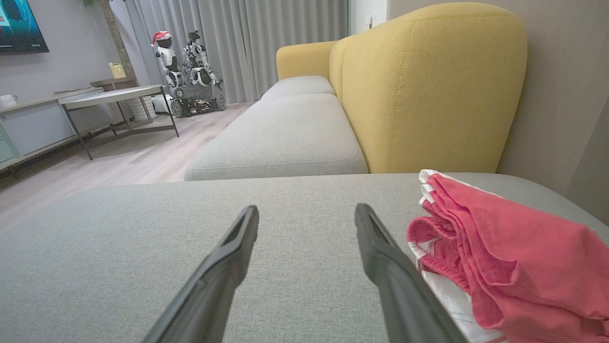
1. What distance separates the spot at column 299, row 191 from the camera? Roughly is fine. Spell it out.
Seventeen inches
2. How do the spot at column 396, row 196 and the spot at column 226, row 9 compare, which is closer to the camera?
The spot at column 396, row 196
3. Camera distance of the spot at column 319, row 316? Roughly is fine. Spell it out.
Nine inches
4. Is it the case that the spot at column 540, row 302 lies farther from the camera than the spot at column 427, row 273?
No
5. Straight-line distance, the spot at column 396, row 196 to the spot at column 226, row 9? Roughly is fine. Spell it out.
One hundred fifty-four inches
6. How far is the spot at column 540, row 302 away from the spot at column 427, row 273? Roughly is fine. Spell it out.
Four inches
7. does the camera sit more than 10 inches from the spot at column 508, row 154
Yes
